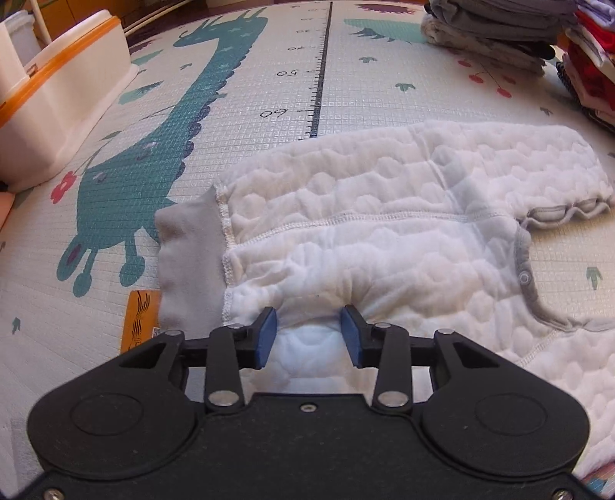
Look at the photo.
Q: Figure out whether the orange card at <140, 319> or the play mat at <269, 96> is nearer the camera.
A: orange card
Q: Figure out whether the point at <118, 273> or the point at <520, 355> is nearer the camera.
A: point at <520, 355>
Q: Figure out whether the point at <147, 204> or the point at <328, 491> is nearer the camera.
A: point at <328, 491>
Q: How far from the camera would you say the point at <116, 304> is (inches)? A rough figure will do. Leave out the unit.
A: 8
Q: The play mat at <269, 96> to the orange card at <140, 319>, how far (inches)? A rough figure will do. Leave out the unit.
A: 11
Q: How far off is the point at <91, 329> from whoever took this picture (inches)? A rough figure will do. Leave out the unit.
A: 7
Q: Tell me how far into the scene the point at <274, 230> sits, measured from the camera. Answer in inches. A rough figure will do. Leave out the unit.
A: 8
Q: How far apart, point to point, are the point at <520, 355> and the point at <147, 204> (inches)? A rough figure will do. Leave out the unit.
A: 13
